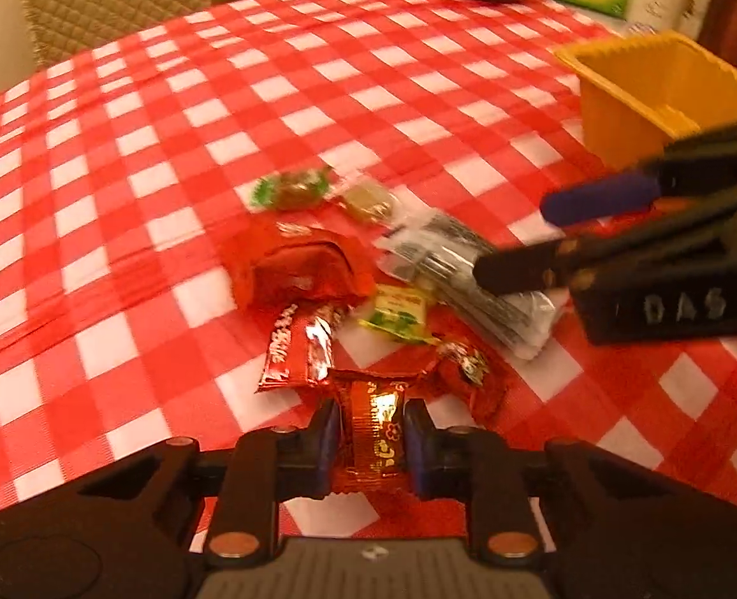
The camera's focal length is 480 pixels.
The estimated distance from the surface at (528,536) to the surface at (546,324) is 139mm.
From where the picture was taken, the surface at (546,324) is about 188mm away.
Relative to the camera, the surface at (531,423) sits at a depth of 182mm.
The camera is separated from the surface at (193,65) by 356mm.
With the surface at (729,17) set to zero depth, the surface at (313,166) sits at -73mm.
